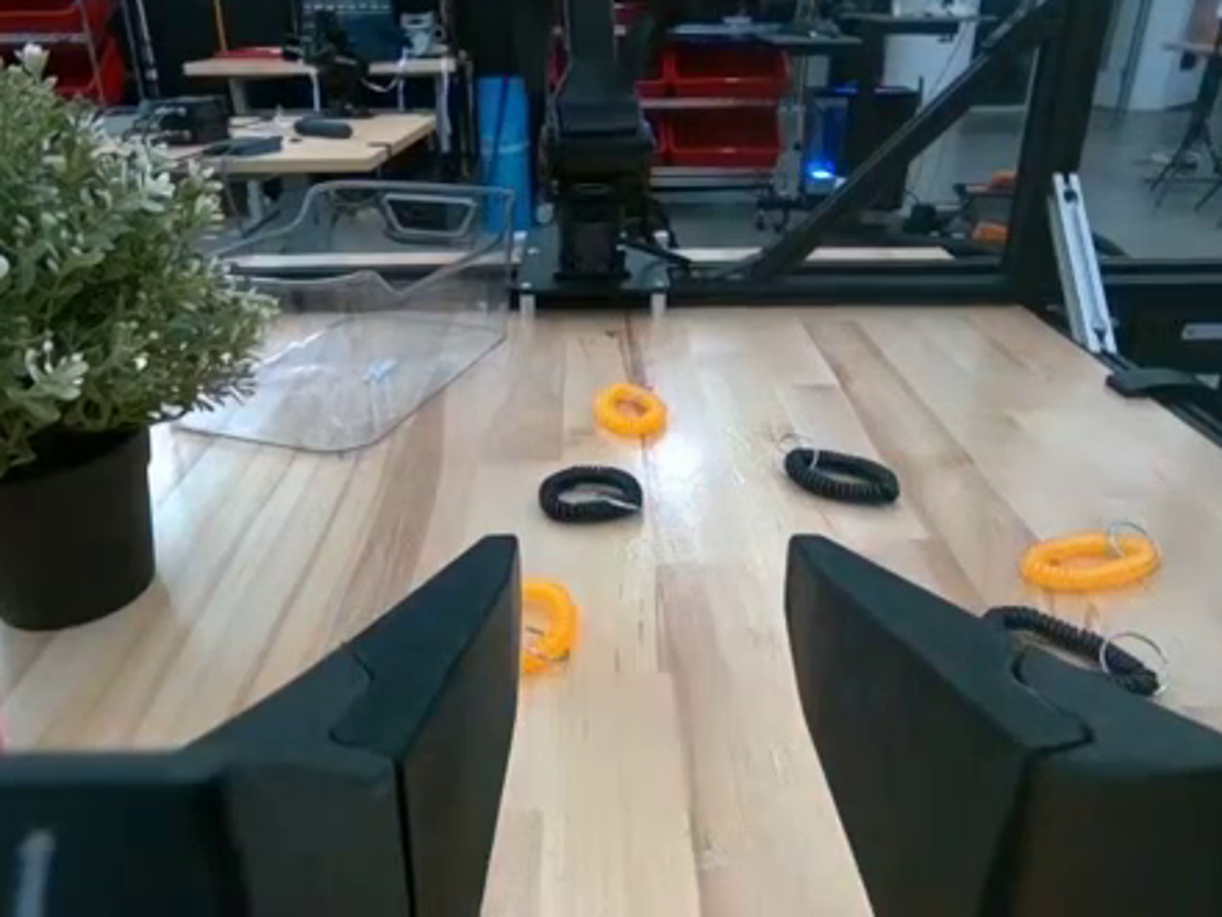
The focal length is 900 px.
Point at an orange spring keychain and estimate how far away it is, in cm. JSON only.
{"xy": [629, 407], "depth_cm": 58.1}
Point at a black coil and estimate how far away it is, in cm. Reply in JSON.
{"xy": [584, 476], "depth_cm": 48.8}
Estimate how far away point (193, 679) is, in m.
0.358
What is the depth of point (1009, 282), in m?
0.779
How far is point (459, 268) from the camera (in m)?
0.841
